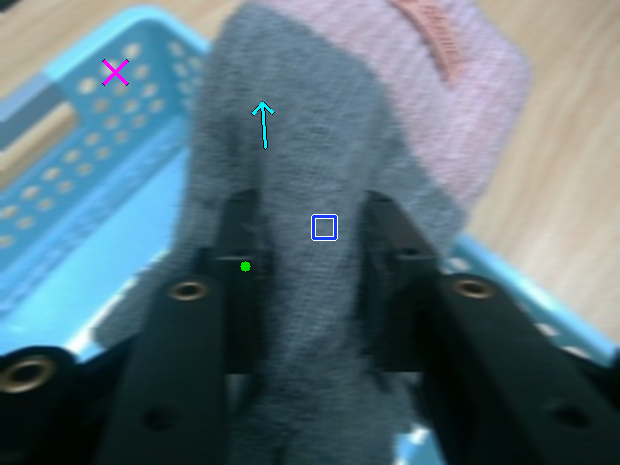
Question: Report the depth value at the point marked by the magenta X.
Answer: 0.221 m

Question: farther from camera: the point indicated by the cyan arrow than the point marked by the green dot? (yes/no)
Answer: yes

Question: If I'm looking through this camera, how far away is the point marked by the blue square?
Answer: 0.094 m

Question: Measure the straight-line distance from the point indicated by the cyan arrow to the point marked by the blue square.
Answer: 0.036 m

